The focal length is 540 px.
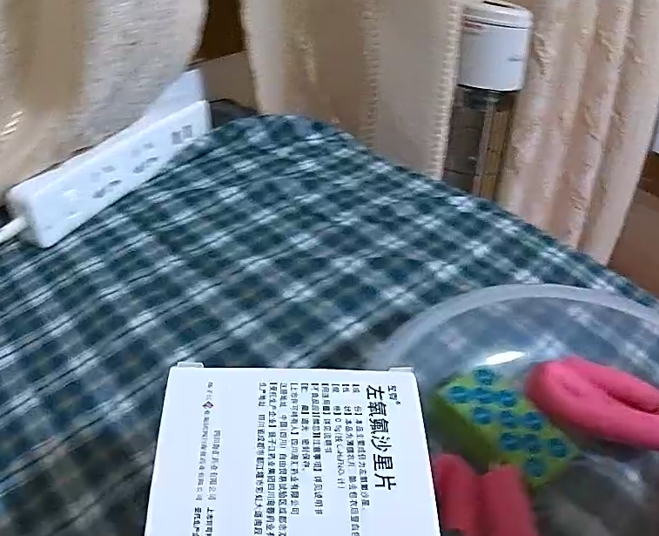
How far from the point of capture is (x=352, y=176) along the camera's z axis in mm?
409

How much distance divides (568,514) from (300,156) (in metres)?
0.34

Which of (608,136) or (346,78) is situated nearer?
(346,78)

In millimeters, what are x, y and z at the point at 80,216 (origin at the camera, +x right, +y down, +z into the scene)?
(-178, -44, 360)

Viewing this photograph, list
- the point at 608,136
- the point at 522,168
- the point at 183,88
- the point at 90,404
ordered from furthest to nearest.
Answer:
the point at 608,136
the point at 522,168
the point at 183,88
the point at 90,404

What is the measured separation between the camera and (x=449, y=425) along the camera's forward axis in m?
0.21

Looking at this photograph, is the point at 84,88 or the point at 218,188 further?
the point at 218,188

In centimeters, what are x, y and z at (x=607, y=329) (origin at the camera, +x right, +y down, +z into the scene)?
(15.7, 2.7, 27.3)

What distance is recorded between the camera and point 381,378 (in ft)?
0.43

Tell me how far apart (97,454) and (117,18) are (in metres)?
0.27

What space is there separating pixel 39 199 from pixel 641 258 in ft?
6.13

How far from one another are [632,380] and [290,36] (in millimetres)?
468

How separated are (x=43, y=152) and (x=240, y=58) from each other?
261mm

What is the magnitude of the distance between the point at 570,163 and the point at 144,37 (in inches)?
42.57

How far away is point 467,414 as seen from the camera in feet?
0.69

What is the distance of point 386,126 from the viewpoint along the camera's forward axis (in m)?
0.56

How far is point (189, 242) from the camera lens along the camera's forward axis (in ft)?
1.11

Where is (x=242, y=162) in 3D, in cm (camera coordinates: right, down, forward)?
(-6.9, -8.8, 43.1)

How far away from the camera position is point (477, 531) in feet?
0.55

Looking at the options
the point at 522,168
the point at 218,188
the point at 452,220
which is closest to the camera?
the point at 452,220

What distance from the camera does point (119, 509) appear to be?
0.612 feet

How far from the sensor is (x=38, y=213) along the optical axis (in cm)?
32.6

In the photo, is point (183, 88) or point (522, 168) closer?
point (183, 88)
